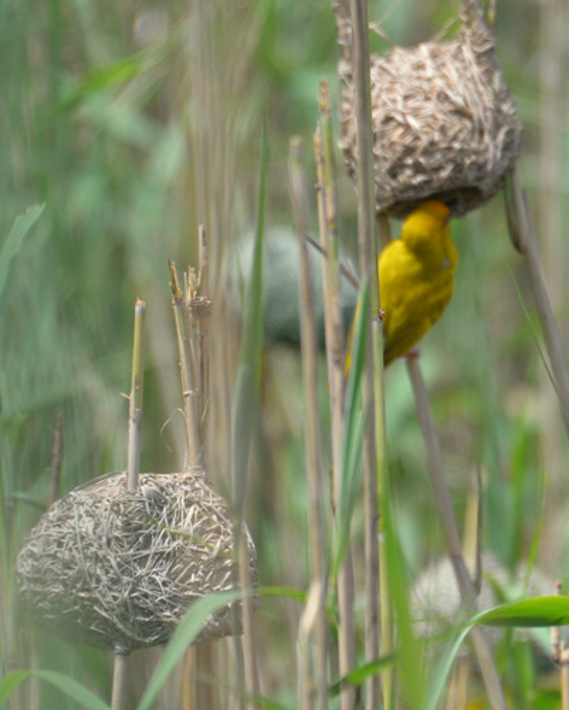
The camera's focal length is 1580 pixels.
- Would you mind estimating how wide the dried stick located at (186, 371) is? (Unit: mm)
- 8 millimetres
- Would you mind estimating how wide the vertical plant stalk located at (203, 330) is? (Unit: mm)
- 5 millimetres
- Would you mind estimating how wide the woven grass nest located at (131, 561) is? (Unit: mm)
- 133 millimetres
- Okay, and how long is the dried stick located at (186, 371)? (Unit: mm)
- 118 millimetres
